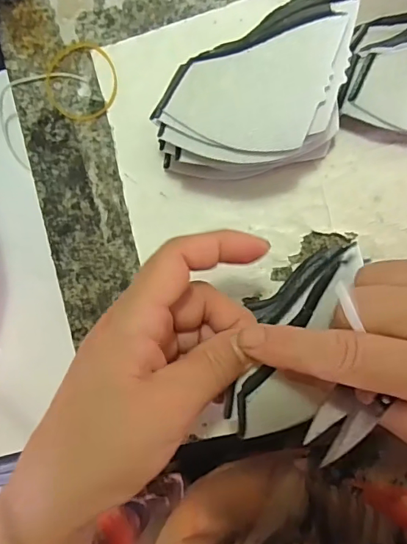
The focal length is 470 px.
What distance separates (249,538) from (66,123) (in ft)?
0.94

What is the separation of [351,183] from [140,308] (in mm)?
155

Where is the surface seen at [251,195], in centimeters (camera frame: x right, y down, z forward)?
(2.8, -4.6, 28.3)

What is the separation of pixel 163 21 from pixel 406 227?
18.9cm

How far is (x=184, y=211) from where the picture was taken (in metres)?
0.28

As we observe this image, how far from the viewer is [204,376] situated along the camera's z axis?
205 millimetres

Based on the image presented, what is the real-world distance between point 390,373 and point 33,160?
0.776 feet

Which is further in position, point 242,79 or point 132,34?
point 132,34

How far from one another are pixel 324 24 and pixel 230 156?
77mm

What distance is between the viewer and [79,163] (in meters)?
0.29

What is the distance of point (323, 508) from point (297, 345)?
0.17 m

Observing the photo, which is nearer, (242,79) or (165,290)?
(165,290)

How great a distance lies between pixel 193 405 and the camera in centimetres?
20.2

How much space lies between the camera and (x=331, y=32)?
0.23m

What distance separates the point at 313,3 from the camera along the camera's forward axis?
0.24m

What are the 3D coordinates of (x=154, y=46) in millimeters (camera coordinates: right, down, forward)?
(-30, -136, 284)

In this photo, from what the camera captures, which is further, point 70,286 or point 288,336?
point 70,286

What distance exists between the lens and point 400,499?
319 millimetres

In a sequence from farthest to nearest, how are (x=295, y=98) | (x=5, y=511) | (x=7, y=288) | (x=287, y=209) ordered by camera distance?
(x=7, y=288), (x=287, y=209), (x=295, y=98), (x=5, y=511)

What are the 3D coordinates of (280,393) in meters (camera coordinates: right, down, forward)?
(0.037, 0.058, 0.227)

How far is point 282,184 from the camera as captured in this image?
0.924ft

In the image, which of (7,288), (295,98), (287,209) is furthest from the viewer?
(7,288)

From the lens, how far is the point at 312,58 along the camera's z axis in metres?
0.23
